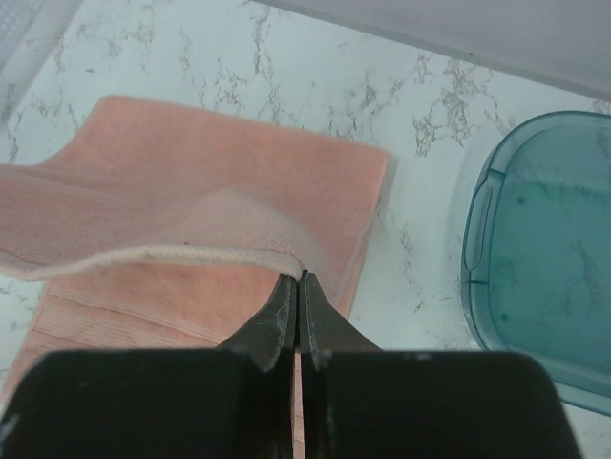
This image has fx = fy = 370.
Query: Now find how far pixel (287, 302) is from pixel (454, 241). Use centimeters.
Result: Looks like 33.5cm.
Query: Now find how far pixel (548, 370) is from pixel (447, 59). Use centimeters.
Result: Looks like 35.9cm.
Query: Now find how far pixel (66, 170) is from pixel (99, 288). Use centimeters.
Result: Looks like 14.4cm.
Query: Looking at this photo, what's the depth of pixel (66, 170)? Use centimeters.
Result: About 43.4cm from the camera.
